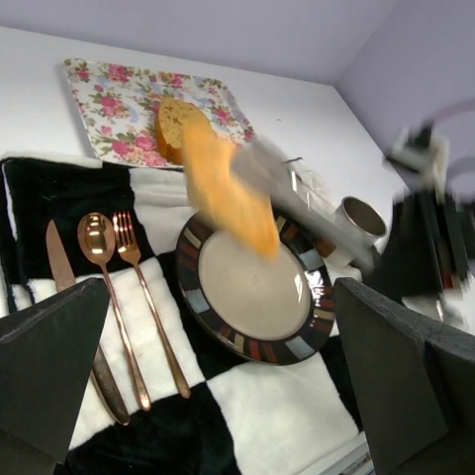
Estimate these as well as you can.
Can you tell how far the dark striped plate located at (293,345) is from the camera?
A: 44.8 cm
B: 78.8 cm
A
Test item: indicate whether the dark striped plate is located left or right of the gripper.
A: right
B: left
A
